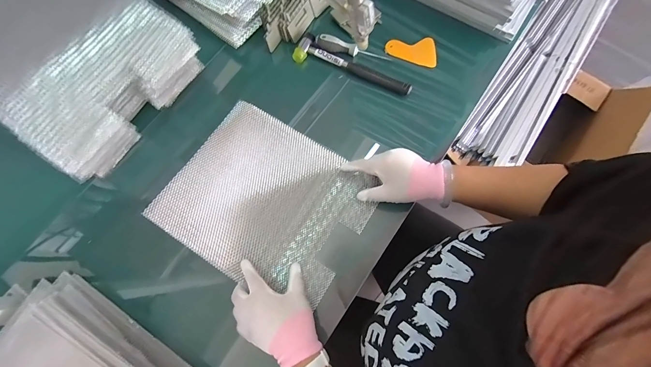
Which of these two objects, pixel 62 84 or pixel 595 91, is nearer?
pixel 62 84

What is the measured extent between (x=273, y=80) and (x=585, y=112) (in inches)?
41.77

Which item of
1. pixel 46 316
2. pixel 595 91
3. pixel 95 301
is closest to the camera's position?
pixel 46 316

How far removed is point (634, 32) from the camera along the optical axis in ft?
3.66

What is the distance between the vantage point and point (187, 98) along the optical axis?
617mm

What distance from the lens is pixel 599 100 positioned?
0.92m

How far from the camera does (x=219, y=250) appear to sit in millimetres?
470

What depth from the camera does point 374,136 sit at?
115.2 cm

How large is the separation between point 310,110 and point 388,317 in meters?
0.89

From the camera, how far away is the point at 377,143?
1.18 metres

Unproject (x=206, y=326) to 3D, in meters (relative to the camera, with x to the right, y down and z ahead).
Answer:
(-0.393, 0.470, 0.941)

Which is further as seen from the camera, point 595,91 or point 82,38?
point 595,91

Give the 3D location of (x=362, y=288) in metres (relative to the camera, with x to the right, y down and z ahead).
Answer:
(0.096, 0.269, 0.729)

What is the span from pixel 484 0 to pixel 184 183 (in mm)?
641

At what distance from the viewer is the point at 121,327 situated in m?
0.44

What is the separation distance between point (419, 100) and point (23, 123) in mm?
897

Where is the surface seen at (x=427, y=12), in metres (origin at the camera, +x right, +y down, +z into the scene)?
(0.227, -0.379, 0.633)

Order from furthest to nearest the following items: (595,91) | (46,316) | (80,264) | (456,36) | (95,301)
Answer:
1. (595,91)
2. (80,264)
3. (456,36)
4. (95,301)
5. (46,316)

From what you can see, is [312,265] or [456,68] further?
[456,68]

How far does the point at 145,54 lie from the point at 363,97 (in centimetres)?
69.9

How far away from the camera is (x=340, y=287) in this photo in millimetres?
709

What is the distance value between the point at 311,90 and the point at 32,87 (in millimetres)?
759

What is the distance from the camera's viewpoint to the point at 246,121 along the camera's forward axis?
1.791ft
